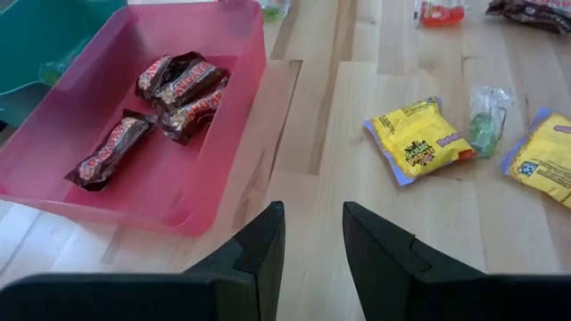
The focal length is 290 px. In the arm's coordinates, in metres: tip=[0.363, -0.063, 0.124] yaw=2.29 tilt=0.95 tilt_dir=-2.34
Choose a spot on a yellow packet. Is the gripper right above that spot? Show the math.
Yellow packet: pixel (536, 163)
Where the gripper would land: (321, 285)
Error right in the picture ≈ 0.177 m
Error up in the picture ≈ 0.083 m
Picture right, in the arm's axes = (cos(yaw), sin(yaw)) = (cos(2.29), sin(2.29)) = (-0.659, 0.752)
Picture up, in the arm's axes = (-sin(yaw), cos(yaw)) = (-0.752, -0.659)
Move = error right × picture right + error up × picture up = 0.177 × (-0.659, 0.752) + 0.083 × (-0.752, -0.659) = (-0.179, 0.078) m
Goal = tip + move = (0.363, -0.063) + (-0.179, 0.078) = (0.184, 0.015) m
Length of the move = √((-0.179)² + 0.078²) = 0.195 m
Lined up (within 0.02 m)? 0.195 ≥ 0.02, so no
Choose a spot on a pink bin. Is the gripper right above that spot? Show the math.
Pink bin: pixel (161, 196)
Where the gripper would land: (321, 285)
Error right in the picture ≈ -0.146 m
Error up in the picture ≈ 0.082 m
Picture right, in the arm's axes = (cos(yaw), sin(yaw)) = (cos(2.29), sin(2.29)) = (-0.659, 0.752)
Picture up, in the arm's axes = (-sin(yaw), cos(yaw)) = (-0.752, -0.659)
Move = error right × picture right + error up × picture up = -0.146 × (-0.659, 0.752) + 0.082 × (-0.752, -0.659) = (0.035, -0.164) m
Goal = tip + move = (0.363, -0.063) + (0.035, -0.164) = (0.398, -0.227) m
Length of the move = √(0.035² + (-0.164)²) = 0.168 m
Lined up (within 0.02 m)? 0.168 ≥ 0.02, so no
